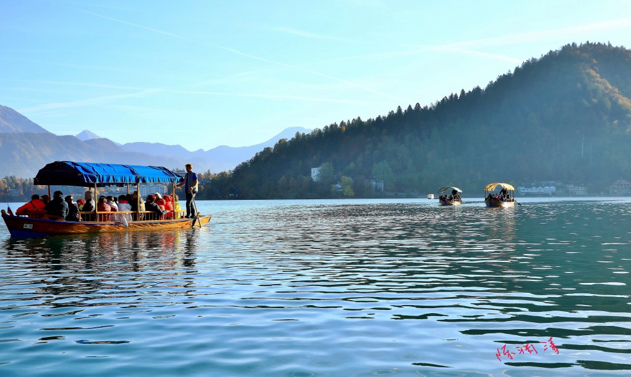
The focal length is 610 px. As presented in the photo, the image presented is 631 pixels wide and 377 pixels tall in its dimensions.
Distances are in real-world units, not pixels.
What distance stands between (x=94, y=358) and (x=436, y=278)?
1203 cm

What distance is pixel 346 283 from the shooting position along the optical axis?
61.1 ft

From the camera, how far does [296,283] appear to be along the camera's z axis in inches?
741

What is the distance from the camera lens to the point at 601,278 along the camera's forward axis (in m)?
19.5

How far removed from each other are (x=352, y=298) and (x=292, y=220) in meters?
51.8

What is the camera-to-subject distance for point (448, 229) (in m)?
46.8

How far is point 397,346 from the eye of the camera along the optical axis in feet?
35.3

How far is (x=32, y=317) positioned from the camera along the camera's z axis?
1369 centimetres

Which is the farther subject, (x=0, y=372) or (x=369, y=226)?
(x=369, y=226)

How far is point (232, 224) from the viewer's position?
61.2m

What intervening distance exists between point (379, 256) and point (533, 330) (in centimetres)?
1506

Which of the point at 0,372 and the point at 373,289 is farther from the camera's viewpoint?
the point at 373,289

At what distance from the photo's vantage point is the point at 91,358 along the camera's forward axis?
33.2 feet

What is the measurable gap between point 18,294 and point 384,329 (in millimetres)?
10797

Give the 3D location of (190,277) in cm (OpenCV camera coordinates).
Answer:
(-412, 295, 2028)

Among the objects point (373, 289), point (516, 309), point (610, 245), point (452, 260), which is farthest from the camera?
point (610, 245)

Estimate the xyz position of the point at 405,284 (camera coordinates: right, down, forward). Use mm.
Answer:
(2688, 2882, 18422)

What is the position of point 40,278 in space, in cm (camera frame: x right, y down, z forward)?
(-910, 300, 2036)

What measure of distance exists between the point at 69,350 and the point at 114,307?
4.09 m

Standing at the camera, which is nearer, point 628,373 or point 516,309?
point 628,373

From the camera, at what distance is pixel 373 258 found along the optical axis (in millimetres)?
26172

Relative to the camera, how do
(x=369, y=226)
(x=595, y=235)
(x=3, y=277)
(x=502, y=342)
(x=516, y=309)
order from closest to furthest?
(x=502, y=342)
(x=516, y=309)
(x=3, y=277)
(x=595, y=235)
(x=369, y=226)

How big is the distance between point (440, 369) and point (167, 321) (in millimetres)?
6239
